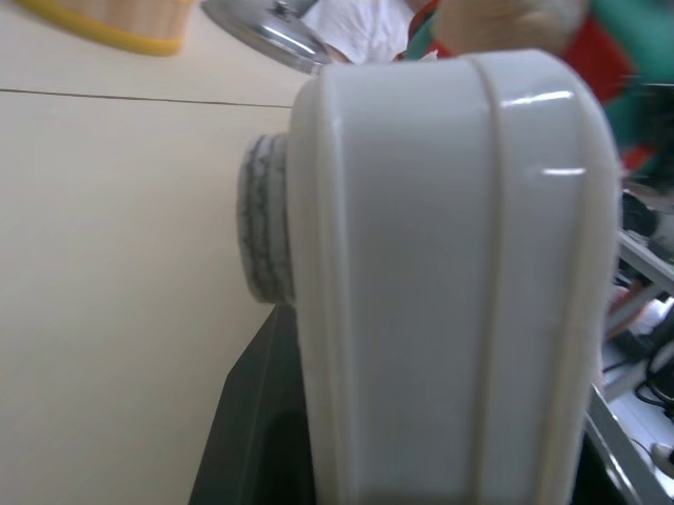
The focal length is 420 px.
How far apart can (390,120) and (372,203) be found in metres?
0.012

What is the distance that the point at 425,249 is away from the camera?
0.060 metres

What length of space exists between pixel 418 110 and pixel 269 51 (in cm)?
55.2

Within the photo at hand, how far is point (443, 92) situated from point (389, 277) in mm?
29

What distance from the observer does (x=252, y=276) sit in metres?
0.066

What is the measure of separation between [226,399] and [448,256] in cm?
4.1

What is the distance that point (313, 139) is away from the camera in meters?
0.059

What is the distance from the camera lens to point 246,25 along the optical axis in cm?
54.2

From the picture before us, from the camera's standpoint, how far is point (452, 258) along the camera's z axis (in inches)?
2.38

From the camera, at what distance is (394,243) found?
0.198 feet

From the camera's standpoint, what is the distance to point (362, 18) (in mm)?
880

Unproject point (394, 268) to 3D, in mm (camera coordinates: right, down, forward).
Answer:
(8, 2, 61)

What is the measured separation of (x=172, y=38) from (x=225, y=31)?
16.7 centimetres

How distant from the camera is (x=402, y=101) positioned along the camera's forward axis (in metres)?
0.061

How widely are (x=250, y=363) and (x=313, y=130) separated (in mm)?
39

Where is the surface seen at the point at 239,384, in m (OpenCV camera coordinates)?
(-0.016, 0.021, 0.066)

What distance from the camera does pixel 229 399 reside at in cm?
6.5

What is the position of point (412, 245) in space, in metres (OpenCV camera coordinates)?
(0.011, -0.001, 0.060)
